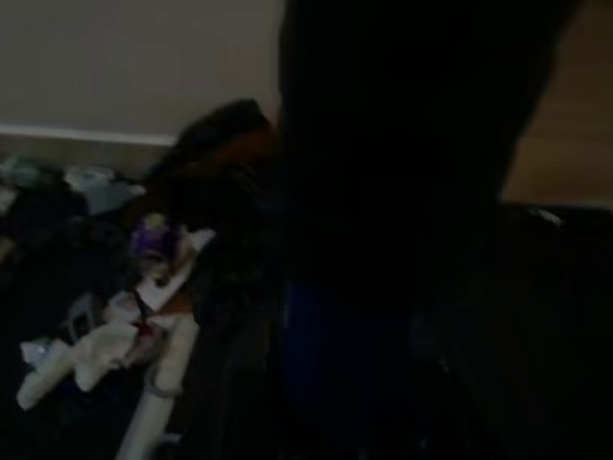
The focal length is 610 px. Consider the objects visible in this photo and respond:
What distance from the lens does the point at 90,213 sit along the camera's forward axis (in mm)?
1024

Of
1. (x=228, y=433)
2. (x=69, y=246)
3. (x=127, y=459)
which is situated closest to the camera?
(x=228, y=433)

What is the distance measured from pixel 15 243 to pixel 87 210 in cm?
13.0

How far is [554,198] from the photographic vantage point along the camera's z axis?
92.0 centimetres

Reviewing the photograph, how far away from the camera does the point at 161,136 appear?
3.250ft

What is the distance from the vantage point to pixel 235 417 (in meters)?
0.069

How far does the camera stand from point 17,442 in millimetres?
795

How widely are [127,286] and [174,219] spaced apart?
0.416 ft

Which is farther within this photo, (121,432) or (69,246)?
(69,246)

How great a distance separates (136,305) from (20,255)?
0.252m

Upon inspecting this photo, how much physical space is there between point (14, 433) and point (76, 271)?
0.854ft

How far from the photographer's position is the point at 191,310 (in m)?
0.875

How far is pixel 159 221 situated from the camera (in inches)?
36.00

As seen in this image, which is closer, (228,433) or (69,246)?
(228,433)

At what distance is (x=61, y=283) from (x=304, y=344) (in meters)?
0.956

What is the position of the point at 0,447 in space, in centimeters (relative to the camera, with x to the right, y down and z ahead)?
(-40.9, 29.1, 79.3)

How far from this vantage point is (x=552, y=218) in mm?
891

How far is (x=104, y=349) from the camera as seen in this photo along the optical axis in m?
0.822

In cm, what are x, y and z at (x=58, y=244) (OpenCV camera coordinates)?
(-41.2, 2.5, 98.6)

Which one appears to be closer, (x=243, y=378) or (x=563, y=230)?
(x=243, y=378)

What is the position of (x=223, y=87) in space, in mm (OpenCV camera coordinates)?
(-122, -208, 876)

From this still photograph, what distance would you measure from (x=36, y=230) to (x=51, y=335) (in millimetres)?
229

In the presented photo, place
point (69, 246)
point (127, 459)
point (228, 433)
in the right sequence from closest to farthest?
point (228, 433) → point (127, 459) → point (69, 246)
